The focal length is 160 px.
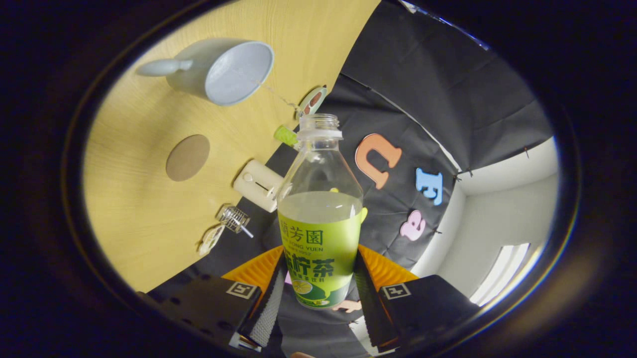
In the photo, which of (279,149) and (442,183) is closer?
(279,149)

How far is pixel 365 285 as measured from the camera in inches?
3.10

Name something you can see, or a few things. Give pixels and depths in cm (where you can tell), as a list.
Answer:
- coaster (187, 157): 22.9 cm
- uncapped bottle (321, 219): 8.8 cm
- cup (226, 69)
- table (134, 209)

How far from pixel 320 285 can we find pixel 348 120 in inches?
36.93

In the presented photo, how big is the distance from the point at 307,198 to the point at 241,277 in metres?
0.076

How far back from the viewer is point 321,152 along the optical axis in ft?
0.334

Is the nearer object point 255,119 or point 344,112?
point 255,119

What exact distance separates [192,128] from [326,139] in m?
0.266

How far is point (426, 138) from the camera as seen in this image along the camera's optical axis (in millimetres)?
1019

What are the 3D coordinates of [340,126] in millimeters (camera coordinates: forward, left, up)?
(862, -100, 364)

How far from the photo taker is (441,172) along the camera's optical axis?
1.073 m

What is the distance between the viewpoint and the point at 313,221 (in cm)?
8.8

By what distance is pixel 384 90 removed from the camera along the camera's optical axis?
2.835ft

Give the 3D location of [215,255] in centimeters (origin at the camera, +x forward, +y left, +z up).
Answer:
(65.1, 60.2, -47.1)

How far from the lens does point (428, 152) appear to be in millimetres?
1035

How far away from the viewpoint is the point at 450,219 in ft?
3.799

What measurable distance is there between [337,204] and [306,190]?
0.020 meters

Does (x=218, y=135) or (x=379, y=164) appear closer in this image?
(x=218, y=135)
